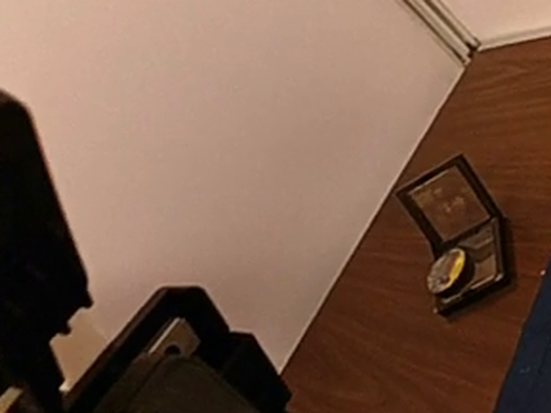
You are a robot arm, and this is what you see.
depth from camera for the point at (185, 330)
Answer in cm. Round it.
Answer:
17 centimeters
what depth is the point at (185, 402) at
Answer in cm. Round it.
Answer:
13 centimeters
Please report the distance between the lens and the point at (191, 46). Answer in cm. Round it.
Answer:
69 centimeters
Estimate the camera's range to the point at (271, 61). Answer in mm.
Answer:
729 millimeters
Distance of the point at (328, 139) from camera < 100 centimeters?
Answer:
Yes
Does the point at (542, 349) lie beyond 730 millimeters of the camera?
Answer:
No
